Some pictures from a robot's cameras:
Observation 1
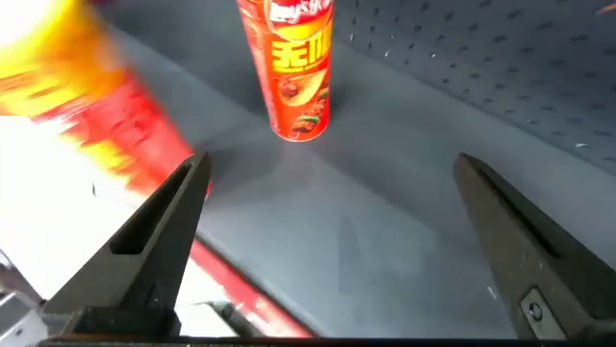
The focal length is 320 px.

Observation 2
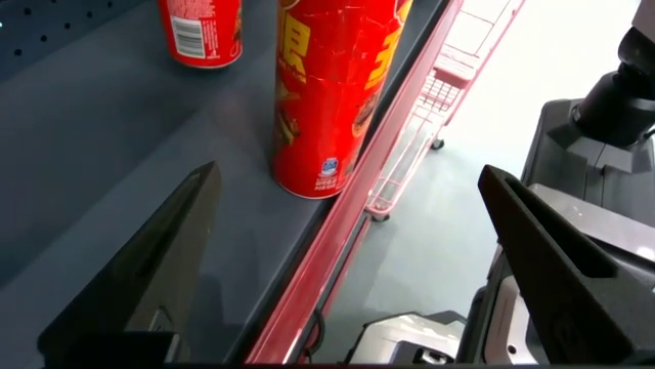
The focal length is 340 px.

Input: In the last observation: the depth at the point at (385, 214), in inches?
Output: Approximately 53.1 inches
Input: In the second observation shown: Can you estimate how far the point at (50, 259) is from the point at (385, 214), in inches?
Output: Approximately 47.4 inches
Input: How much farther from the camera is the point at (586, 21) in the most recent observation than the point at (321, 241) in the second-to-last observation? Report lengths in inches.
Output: 77.5 inches
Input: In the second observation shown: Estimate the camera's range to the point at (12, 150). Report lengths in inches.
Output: Approximately 10.1 inches
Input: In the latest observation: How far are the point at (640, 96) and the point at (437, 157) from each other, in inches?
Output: Approximately 46.2 inches
